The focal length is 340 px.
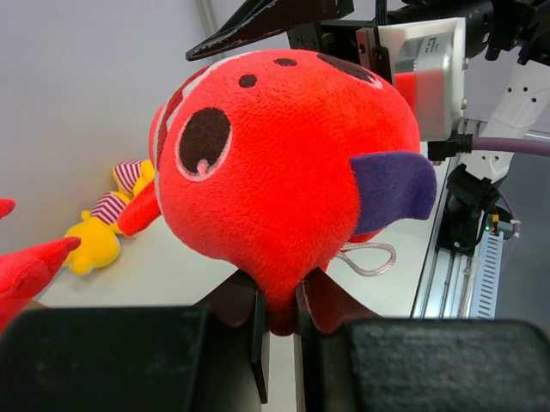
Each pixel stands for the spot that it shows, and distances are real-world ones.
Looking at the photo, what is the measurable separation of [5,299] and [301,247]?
176mm

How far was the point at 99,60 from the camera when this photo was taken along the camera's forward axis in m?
0.70

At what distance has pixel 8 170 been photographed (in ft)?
1.96

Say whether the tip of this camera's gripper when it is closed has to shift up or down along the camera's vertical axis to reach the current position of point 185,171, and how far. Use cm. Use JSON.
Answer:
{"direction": "up", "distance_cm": 2.9}

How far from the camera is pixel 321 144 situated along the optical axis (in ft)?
0.29

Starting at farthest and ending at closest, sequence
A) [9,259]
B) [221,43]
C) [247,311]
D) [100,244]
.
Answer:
[100,244]
[221,43]
[9,259]
[247,311]

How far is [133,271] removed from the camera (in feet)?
2.34

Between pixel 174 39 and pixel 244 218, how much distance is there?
0.94m

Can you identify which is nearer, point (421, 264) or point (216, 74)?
point (216, 74)

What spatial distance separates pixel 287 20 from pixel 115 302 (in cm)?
65.9

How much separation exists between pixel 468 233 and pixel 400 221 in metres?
0.13

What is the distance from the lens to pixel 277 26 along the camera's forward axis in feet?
0.67

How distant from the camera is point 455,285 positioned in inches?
24.55

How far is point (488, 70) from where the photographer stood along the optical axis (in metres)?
0.77

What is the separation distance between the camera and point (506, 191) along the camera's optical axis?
738mm

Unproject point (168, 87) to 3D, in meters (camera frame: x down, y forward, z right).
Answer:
(-0.321, 0.902, -0.301)

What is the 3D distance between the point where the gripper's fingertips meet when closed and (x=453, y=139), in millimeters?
104

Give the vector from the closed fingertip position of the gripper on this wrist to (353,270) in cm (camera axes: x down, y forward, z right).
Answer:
(10.8, 51.3, 14.6)

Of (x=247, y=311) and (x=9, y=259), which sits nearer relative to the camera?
(x=247, y=311)

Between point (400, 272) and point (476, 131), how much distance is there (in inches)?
17.94

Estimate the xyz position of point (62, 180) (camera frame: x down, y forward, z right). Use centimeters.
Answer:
(-5.4, 69.7, -45.5)

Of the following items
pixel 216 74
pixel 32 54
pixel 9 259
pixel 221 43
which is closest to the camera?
pixel 216 74

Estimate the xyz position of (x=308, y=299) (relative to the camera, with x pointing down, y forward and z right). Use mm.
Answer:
(23, 84, 7)

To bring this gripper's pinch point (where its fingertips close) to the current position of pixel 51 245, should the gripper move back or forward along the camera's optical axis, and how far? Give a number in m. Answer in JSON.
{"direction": "forward", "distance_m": 0.054}

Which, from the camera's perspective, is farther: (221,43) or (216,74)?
(221,43)

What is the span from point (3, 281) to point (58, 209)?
0.62 meters

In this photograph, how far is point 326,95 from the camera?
0.09m
